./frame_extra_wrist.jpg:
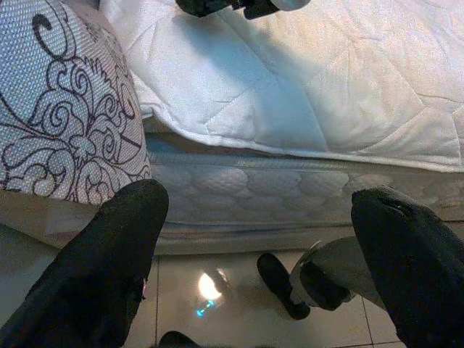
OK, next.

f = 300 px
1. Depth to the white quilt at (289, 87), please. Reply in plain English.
The white quilt at (289, 87) appears at a camera distance of 0.290m.
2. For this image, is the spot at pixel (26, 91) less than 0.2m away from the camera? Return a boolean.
true
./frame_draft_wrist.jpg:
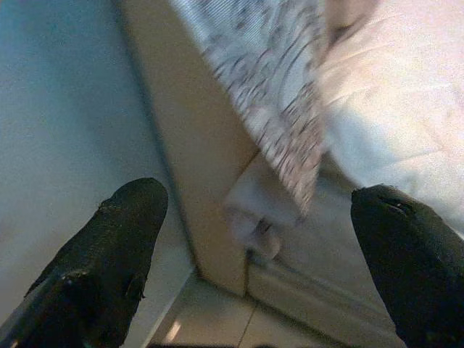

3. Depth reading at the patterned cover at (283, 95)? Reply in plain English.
The patterned cover at (283, 95) appears at a camera distance of 0.196m.
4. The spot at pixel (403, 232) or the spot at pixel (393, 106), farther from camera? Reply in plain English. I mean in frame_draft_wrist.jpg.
Between the spot at pixel (403, 232) and the spot at pixel (393, 106), the greater distance from the camera belongs to the spot at pixel (393, 106).
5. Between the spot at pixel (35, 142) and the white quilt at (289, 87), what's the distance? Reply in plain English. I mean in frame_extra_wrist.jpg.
Straight-line distance, the spot at pixel (35, 142) to the white quilt at (289, 87): 0.226m.
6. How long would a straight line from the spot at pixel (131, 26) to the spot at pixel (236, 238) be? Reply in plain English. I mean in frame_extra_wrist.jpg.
The spot at pixel (131, 26) and the spot at pixel (236, 238) sit about 0.388m from each other.
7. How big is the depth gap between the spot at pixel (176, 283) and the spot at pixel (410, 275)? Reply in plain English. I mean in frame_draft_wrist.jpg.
The range offset of the spot at pixel (176, 283) beyond the spot at pixel (410, 275) is 0.620m.
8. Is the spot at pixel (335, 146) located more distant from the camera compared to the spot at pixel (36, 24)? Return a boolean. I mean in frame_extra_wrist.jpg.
true
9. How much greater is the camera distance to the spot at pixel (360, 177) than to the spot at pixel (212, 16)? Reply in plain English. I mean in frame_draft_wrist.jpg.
The additional distance from the camera to the spot at pixel (360, 177), beyond the spot at pixel (212, 16), is 0.176m.
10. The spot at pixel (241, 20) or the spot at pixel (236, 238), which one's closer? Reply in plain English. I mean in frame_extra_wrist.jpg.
Comparing how far the spot at pixel (236, 238) and the spot at pixel (241, 20) are from the camera, the nearer is the spot at pixel (241, 20).
